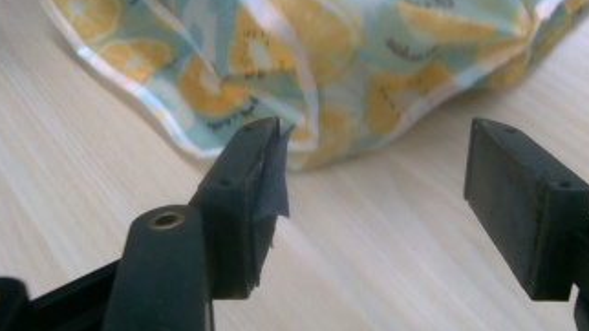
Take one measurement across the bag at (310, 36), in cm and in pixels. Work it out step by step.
True span ≈ 31.0 cm
Opposite edges: (64, 36), (564, 36)
Span in the image = 564 - 64 = 500 px
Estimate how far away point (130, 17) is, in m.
0.249
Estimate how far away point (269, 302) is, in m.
0.175
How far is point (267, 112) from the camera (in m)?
0.203
